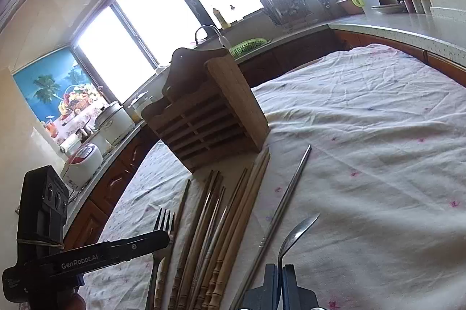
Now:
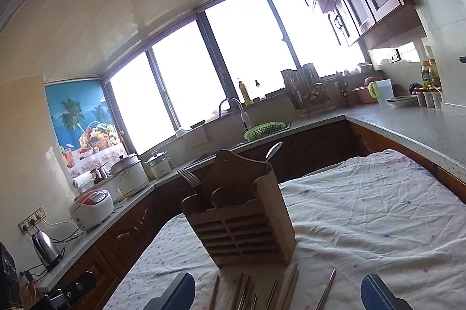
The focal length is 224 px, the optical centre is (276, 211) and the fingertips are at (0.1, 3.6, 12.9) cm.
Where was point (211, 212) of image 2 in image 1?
[169, 109]
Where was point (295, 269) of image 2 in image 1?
[266, 153]
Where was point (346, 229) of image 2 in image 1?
[323, 108]
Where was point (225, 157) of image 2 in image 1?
[181, 54]
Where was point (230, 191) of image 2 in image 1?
[187, 84]
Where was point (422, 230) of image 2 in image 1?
[413, 103]
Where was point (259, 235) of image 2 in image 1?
[221, 121]
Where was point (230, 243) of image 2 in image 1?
[194, 139]
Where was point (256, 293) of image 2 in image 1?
[224, 185]
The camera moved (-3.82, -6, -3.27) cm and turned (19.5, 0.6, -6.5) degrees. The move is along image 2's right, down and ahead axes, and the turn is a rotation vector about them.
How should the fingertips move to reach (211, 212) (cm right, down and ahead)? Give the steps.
Same point in image 1: (169, 109)
Lens distortion: too large to triangulate
Estimated depth ≈ 30.6 cm
Right of the camera ≈ -9.2 cm
Down from the camera ≈ 0.1 cm
Offset = (right, down, depth) − fingertips = (-9.2, 0.1, 30.6) − (0.1, 3.6, 12.9) = (-9.3, -3.5, 17.7) cm
Is that point where the fingertips would close? no
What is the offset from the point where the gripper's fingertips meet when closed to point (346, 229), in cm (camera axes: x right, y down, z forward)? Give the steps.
Same point in image 1: (323, 108)
Lens distortion: too large to triangulate
Estimated depth ≈ 33.5 cm
Right of the camera ≈ 10.9 cm
Down from the camera ≈ 2.8 cm
Offset = (right, down, depth) − fingertips = (10.9, 2.8, 33.5) − (0.1, 3.6, 12.9) = (10.8, -0.8, 20.6) cm
Is that point where the fingertips would close? no
